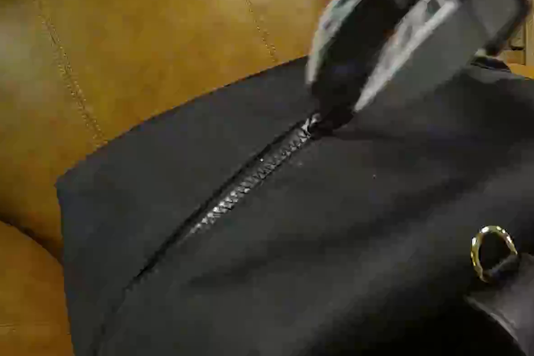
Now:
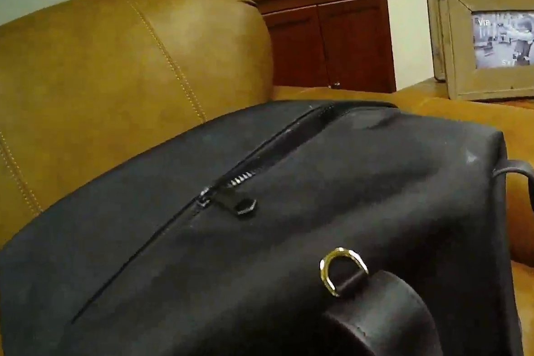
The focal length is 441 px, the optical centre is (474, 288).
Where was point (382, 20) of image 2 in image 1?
out of view
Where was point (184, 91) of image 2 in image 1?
[260, 35]
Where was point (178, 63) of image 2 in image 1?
[256, 5]
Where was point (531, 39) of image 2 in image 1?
out of view
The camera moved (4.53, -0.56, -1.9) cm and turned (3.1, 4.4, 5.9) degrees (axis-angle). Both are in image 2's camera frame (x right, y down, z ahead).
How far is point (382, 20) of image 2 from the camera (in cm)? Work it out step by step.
In image 1: out of view, so can't triangulate
Depth by eye ≈ 188.6 cm
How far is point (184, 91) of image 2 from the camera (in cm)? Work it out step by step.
In image 1: (260, 35)
Lens distortion: too large to triangulate
Depth by eye ≈ 63.0 cm
